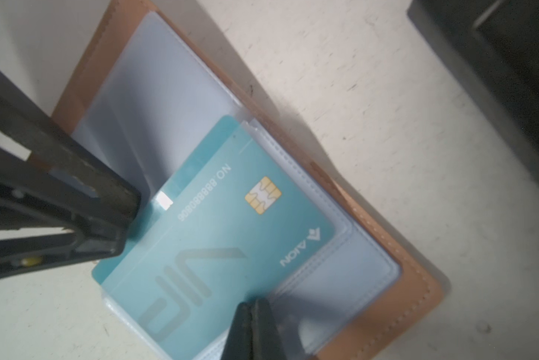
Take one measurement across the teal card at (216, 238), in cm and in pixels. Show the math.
True size ≈ 8.5 cm
Opposite edges: (132, 318), (285, 173)
Size in pixels = √((285 - 132)² + (318 - 173)²) = 211 px
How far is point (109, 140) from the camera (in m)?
0.112
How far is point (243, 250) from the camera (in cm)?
9.1
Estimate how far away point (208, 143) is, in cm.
9.1
